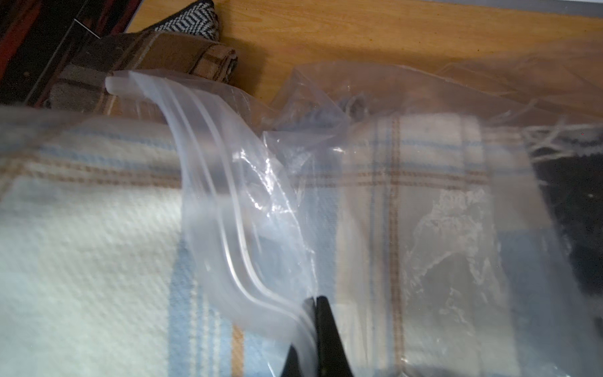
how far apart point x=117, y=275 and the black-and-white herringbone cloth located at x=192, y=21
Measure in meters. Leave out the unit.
0.399
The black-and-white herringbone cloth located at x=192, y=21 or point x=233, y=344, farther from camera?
black-and-white herringbone cloth located at x=192, y=21
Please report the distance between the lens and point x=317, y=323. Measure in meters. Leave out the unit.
0.078
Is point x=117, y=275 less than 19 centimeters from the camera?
yes
